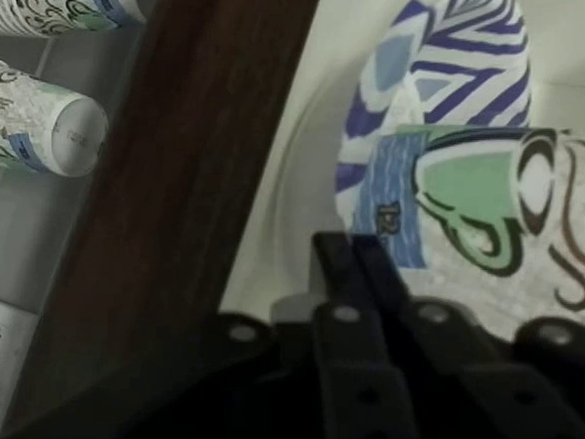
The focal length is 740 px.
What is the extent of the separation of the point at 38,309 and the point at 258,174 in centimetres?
48.3

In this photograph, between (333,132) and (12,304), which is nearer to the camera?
(333,132)

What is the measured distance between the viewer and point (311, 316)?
12.9cm

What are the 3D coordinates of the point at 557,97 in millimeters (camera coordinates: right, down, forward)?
(165, -78, 487)

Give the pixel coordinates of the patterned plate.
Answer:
(471, 58)

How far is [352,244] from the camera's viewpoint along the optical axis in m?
0.16

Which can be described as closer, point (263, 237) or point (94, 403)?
point (94, 403)

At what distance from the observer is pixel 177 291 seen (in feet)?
0.65

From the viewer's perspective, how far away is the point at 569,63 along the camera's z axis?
455 mm

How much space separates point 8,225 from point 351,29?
526 mm

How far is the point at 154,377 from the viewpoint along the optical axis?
0.351ft

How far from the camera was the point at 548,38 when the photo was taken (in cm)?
43.2

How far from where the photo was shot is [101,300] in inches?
8.16

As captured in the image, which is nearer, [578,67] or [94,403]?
[94,403]

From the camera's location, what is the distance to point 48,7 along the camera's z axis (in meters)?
0.56

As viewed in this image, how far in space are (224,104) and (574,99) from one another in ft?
1.11

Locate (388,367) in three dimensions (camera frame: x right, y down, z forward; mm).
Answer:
(13, 21, 106)

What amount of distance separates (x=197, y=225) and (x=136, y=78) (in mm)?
54
